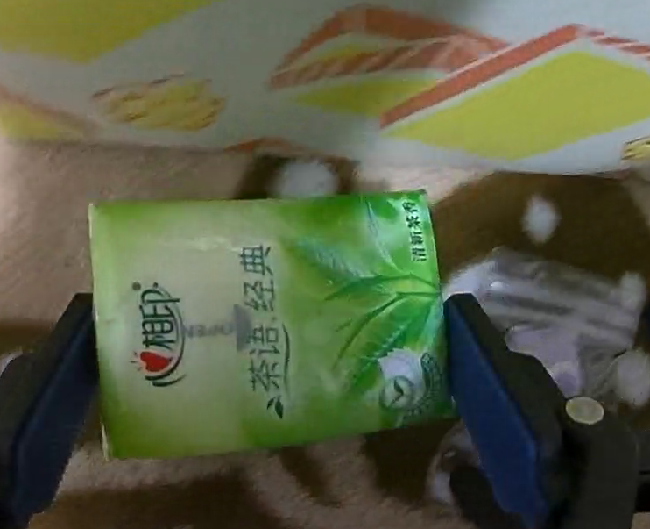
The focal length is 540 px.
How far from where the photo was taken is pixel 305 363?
104 mm

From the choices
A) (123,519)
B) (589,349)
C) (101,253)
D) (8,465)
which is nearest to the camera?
(8,465)

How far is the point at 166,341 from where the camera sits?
0.098 meters

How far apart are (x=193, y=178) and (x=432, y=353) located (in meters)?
0.071

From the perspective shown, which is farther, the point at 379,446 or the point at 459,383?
the point at 379,446

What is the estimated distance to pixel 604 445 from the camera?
2.86 inches

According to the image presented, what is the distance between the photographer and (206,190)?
0.431 feet

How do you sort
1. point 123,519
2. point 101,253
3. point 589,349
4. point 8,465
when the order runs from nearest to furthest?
point 8,465 < point 101,253 < point 123,519 < point 589,349

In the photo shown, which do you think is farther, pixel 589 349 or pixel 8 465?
pixel 589 349

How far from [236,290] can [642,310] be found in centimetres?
12.7

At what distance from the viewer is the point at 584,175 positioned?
14.9cm

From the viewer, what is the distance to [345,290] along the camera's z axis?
0.108 m

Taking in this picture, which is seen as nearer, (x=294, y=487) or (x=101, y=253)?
(x=101, y=253)

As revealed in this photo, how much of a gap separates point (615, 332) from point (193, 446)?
0.123 meters

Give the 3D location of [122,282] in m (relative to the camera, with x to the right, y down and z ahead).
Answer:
(-0.038, 0.004, 0.098)

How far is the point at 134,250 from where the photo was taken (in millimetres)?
99

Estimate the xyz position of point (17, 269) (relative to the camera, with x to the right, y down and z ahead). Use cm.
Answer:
(-7.6, 0.4, 12.0)

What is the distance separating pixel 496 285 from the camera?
14.3 centimetres

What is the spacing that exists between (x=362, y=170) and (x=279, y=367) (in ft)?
0.196

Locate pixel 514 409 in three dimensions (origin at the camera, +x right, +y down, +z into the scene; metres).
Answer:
(0.031, 0.025, 0.084)

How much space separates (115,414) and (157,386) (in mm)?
10

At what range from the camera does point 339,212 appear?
0.111m
